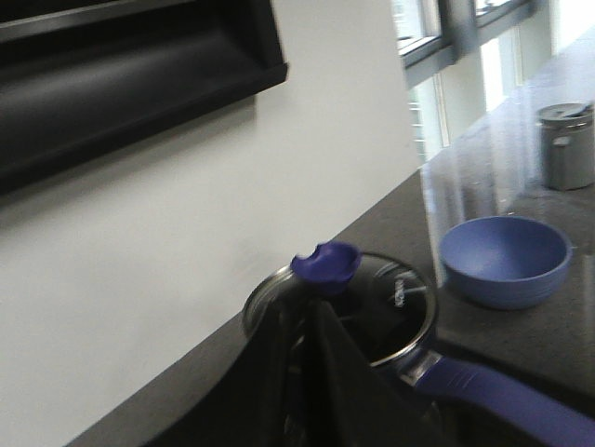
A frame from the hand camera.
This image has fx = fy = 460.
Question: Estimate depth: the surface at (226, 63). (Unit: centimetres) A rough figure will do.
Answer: about 53 centimetres

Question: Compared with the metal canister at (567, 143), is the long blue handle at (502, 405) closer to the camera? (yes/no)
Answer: yes

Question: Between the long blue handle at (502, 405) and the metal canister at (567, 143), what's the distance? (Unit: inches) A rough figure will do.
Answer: about 22 inches

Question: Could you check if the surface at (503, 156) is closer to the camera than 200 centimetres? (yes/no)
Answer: yes

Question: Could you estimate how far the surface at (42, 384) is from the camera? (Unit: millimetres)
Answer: about 490 millimetres

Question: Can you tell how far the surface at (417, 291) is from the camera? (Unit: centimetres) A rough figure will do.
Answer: about 39 centimetres

